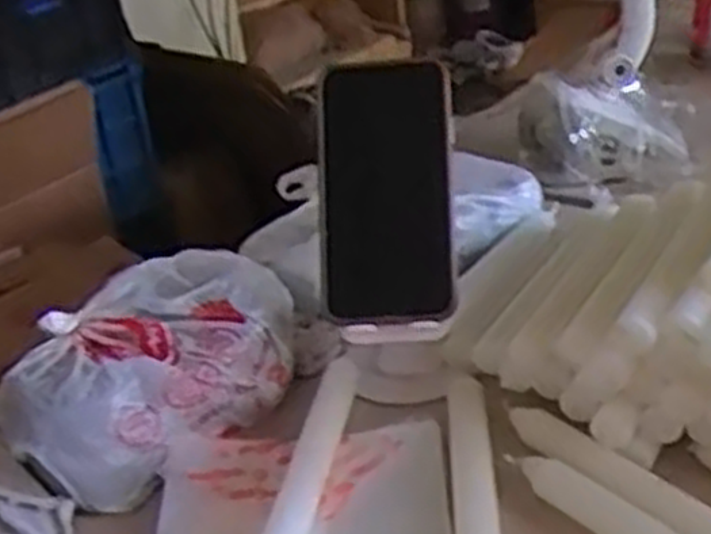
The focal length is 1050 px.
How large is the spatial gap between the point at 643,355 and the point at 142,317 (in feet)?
0.977

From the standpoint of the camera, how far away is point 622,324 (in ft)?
1.775

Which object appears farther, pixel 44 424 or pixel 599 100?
pixel 599 100

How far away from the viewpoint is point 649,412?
0.561m

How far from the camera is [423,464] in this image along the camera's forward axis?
588 millimetres

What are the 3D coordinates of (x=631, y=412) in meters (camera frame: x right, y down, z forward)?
(0.151, 0.079, 0.563)

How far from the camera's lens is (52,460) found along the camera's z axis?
590 millimetres

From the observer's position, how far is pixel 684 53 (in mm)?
1172

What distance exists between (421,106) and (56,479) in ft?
0.975

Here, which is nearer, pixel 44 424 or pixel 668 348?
pixel 668 348

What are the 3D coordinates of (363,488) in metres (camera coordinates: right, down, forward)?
(0.004, 0.121, 0.572)

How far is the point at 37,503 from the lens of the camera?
1.949 ft

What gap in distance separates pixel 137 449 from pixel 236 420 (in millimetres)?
68

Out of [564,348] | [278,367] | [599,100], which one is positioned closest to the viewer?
[564,348]

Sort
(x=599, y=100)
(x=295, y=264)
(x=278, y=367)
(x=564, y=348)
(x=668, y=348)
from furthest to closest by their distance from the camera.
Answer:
1. (x=599, y=100)
2. (x=295, y=264)
3. (x=278, y=367)
4. (x=564, y=348)
5. (x=668, y=348)

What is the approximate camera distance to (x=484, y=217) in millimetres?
790

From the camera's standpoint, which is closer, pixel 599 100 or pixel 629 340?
pixel 629 340

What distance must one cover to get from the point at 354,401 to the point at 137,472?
0.437ft

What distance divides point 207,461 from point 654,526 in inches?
9.79

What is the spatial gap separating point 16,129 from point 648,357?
1.524 metres

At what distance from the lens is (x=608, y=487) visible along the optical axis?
547 millimetres

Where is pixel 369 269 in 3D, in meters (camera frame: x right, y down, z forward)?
(0.008, 0.001, 0.627)

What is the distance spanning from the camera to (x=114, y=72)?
227.4 centimetres
